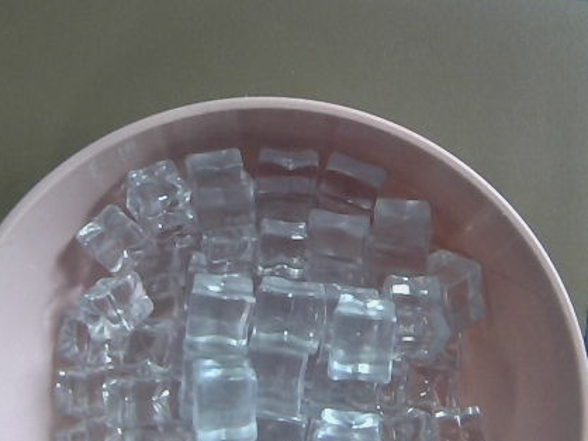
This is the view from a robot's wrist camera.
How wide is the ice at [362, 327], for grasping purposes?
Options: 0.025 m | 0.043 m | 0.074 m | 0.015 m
0.025 m

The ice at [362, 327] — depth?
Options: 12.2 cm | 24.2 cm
24.2 cm

